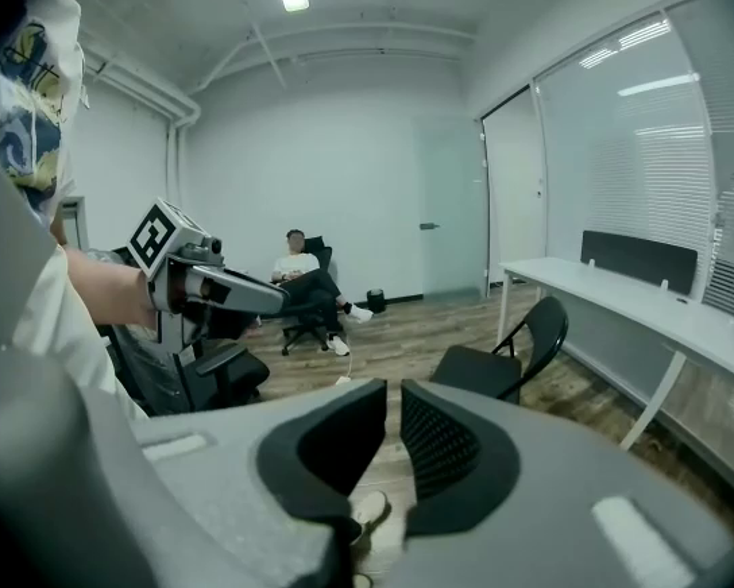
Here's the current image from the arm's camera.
closer one? the spot at pixel <238, 394> / the spot at pixel <331, 340>
the spot at pixel <238, 394>
Roughly how far is the spot at pixel <238, 394> from the spot at pixel <532, 189> in the actual scene?
3.75 metres
how far away is the spot at pixel <479, 158> from the spot at pixel <467, 157>
0.16 metres
distance from camera to the spot at pixel <397, 216>?
2.25 metres
